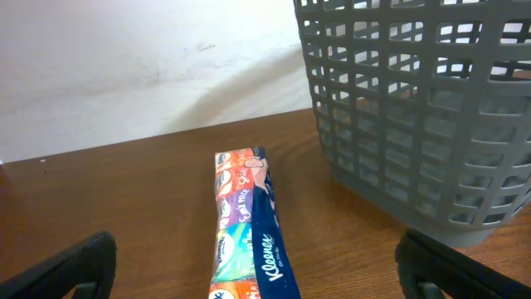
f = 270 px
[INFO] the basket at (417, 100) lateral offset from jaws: Right: 4.7 in
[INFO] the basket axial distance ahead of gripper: 5.3 in
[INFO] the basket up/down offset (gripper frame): Up: 0.6 in
